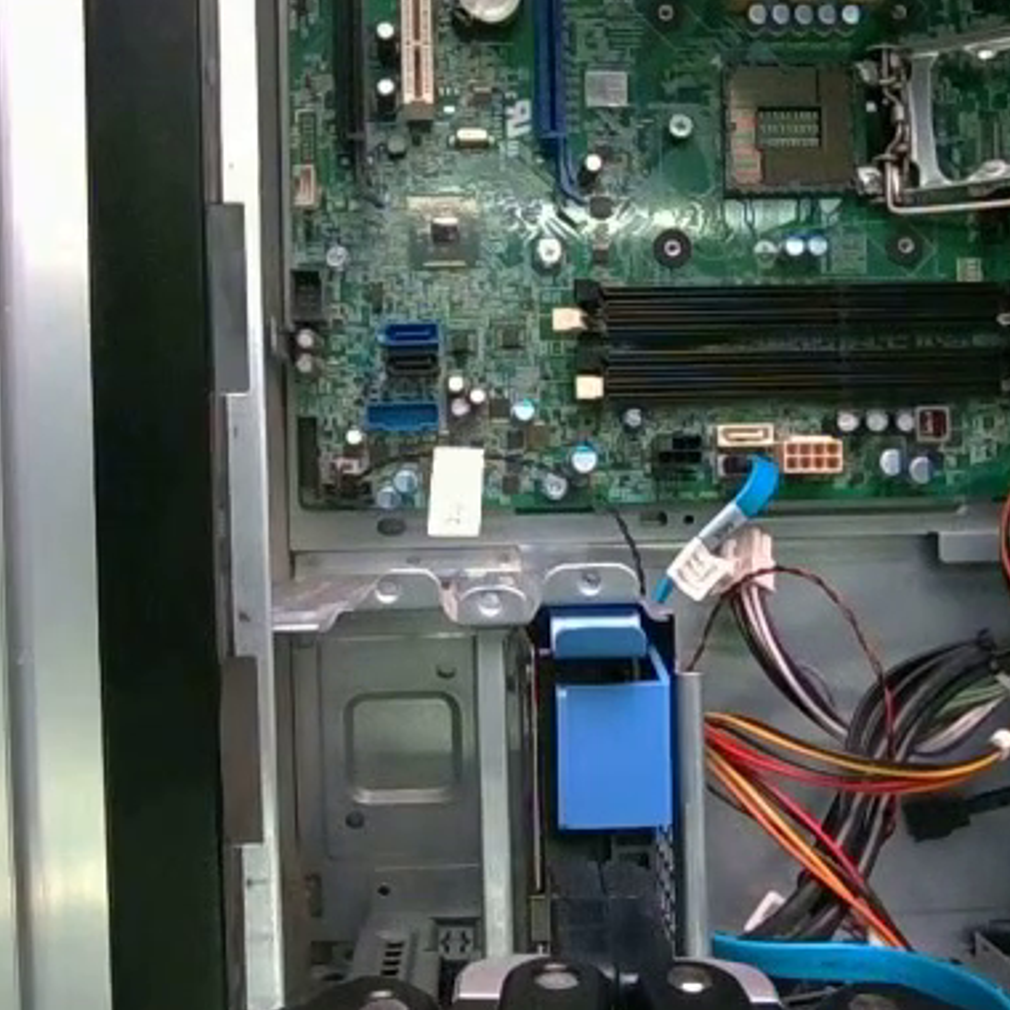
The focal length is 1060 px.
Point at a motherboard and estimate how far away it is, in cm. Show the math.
Location: (604, 253)
Edges: (288, 183), (1000, 183)
Span in pixels = 1000 - 288 = 712 px
Real span ≈ 22.1 cm
Depth = focal length * real span / span in pixels = 1060 * 22.1 / 712 = 32.9 cm
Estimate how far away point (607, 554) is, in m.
0.34
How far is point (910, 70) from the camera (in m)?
0.33
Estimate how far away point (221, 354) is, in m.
0.18
